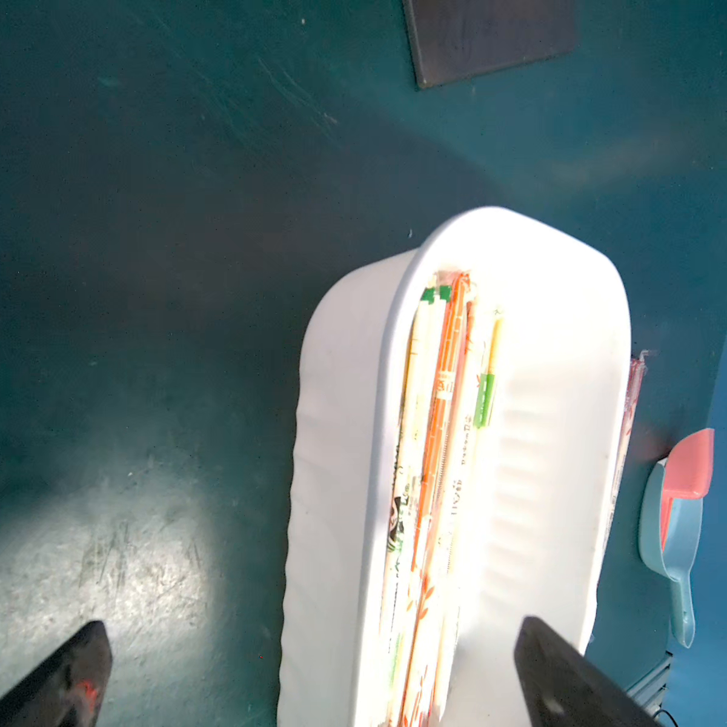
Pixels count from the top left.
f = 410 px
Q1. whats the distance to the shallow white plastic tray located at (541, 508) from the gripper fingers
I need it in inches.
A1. approximately 6.8 inches

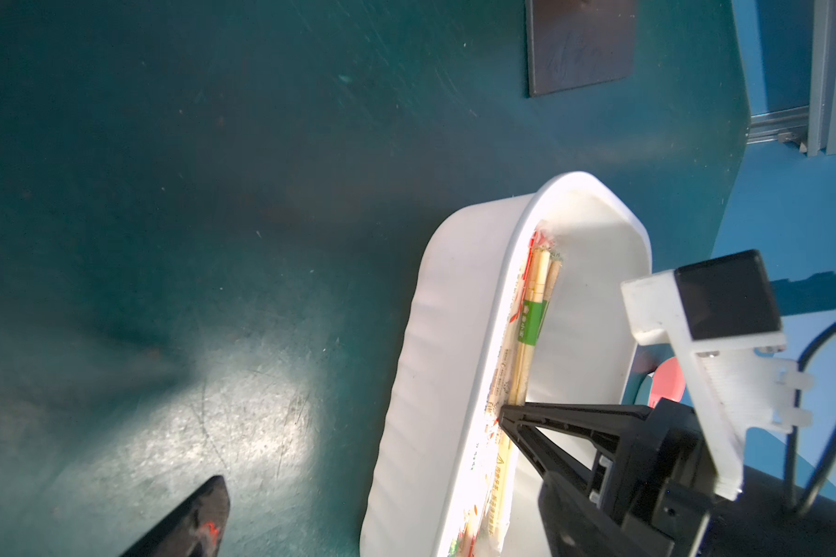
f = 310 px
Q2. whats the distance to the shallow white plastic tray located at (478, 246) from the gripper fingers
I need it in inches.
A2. approximately 3.4 inches

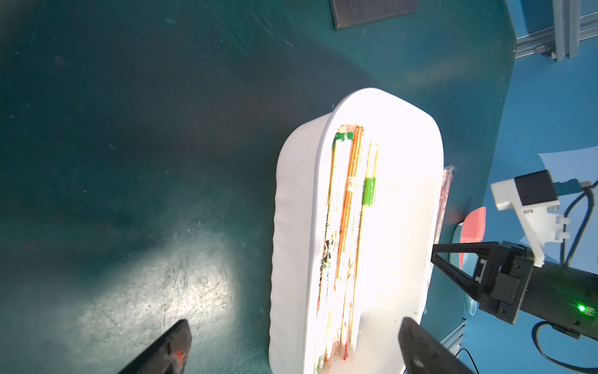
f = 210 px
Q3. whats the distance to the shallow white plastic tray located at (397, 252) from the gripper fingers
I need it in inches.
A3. approximately 6.8 inches

